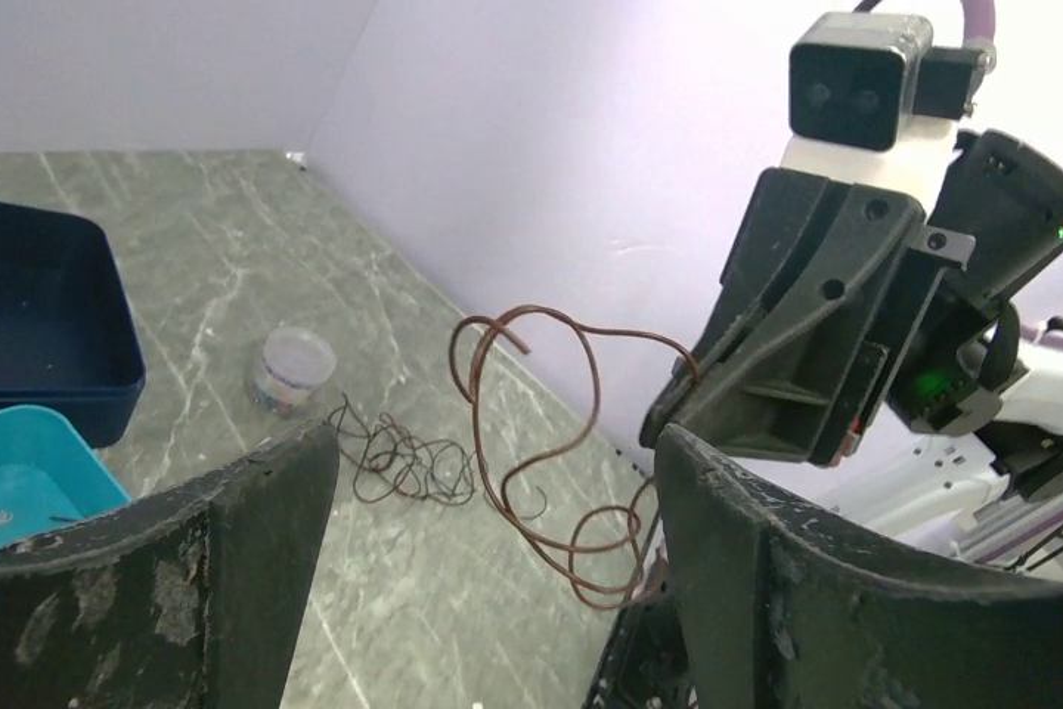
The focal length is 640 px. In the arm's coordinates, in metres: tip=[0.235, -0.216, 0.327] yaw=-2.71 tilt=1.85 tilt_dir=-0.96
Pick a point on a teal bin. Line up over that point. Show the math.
Teal bin: at (2, 476)
Spot straight below the gripper: below the image
Offset right in the image ≈ -0.165 m
Offset up in the image ≈ 0.163 m
Image right, in the arm's axes = (cos(yaw), sin(yaw)) = (cos(-2.71), sin(-2.71)) = (-0.908, -0.418)
Image up, in the arm's axes = (-sin(yaw), cos(yaw)) = (0.418, -0.908)
Move = offset right × image right + offset up × image up = -0.165 × (-0.908, -0.418) + 0.163 × (0.418, -0.908) = (0.218, -0.079) m
Target = tip + move = (0.235, -0.216) + (0.218, -0.079) = (0.453, -0.295) m
Distance to move = √(0.218² + (-0.079)²) = 0.232 m
Lined up to begin with (within 0.02 m)? 0.232 ≥ 0.02, so no
